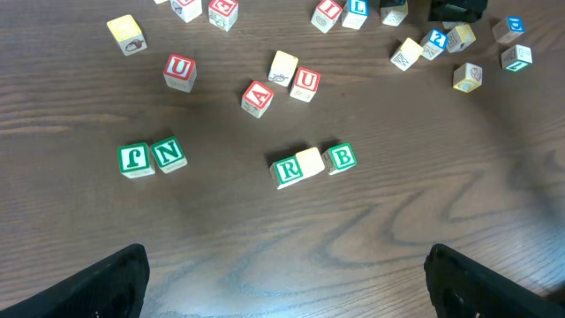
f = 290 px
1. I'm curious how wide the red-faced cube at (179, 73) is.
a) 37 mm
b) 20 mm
a
